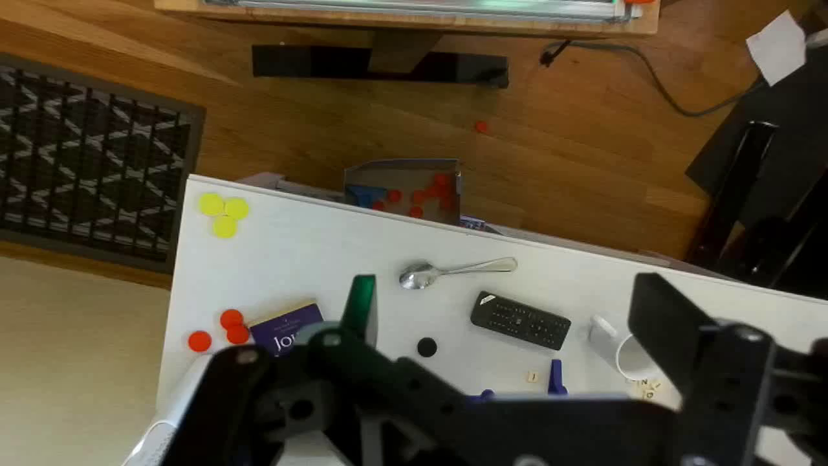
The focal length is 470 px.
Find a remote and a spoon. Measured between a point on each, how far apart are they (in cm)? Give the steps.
Remote: at (520, 322), depth ≈ 75.4 cm
Spoon: at (421, 276), depth ≈ 71.8 cm
Gap in the image plane ≈ 17.5 cm
Depth gap = 75.4 − 71.8 = 3.6 cm
Straight-line distance = √(gap in the image plane² + depth gap²) = √(17.5² + 3.6²) = 17.9 cm
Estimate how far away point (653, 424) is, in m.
0.09
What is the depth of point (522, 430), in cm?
8.0
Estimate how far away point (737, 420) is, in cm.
8.2
